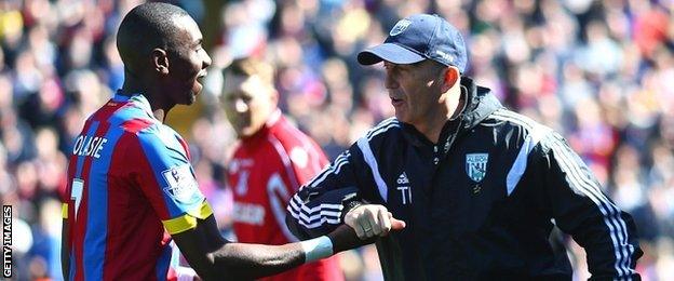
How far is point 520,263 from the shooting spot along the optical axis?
509 inches

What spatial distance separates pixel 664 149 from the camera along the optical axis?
119ft

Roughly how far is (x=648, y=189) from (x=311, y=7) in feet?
22.7

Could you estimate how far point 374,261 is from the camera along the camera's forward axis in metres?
29.1

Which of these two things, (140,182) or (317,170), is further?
(317,170)

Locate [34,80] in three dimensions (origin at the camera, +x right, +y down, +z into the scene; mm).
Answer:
(-3343, -661, 33375)

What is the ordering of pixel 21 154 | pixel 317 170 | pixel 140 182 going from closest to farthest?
pixel 140 182 < pixel 317 170 < pixel 21 154

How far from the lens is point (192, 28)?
1248 cm

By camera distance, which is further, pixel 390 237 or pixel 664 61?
pixel 664 61

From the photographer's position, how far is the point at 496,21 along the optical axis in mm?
41125

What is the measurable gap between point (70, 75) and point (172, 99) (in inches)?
864

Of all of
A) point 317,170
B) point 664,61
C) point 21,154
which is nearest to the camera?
point 317,170

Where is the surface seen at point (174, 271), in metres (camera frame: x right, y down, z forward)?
(-0.68, 0.55, 12.59)

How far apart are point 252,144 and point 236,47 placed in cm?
2002

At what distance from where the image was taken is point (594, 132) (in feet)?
122

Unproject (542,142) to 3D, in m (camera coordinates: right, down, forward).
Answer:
(0.88, 0.01, 12.89)

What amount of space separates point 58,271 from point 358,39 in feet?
41.4

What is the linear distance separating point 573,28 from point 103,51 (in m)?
8.94

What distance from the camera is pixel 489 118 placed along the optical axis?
43.5ft

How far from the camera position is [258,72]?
19.1 meters

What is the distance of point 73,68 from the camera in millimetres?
34594

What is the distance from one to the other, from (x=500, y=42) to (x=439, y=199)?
2697 centimetres

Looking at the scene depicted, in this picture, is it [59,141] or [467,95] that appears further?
[59,141]
